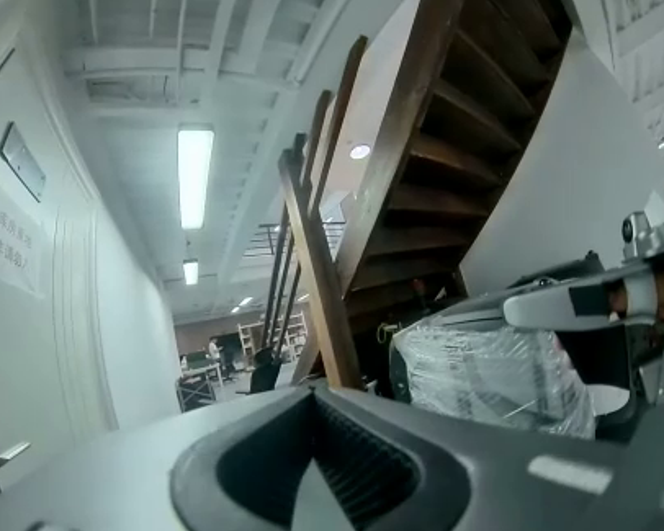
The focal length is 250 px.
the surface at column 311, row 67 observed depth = 1.00 m
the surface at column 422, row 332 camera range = 0.92 m
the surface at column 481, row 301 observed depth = 0.77 m
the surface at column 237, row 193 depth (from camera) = 2.24 m
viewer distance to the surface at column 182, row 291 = 3.60 m
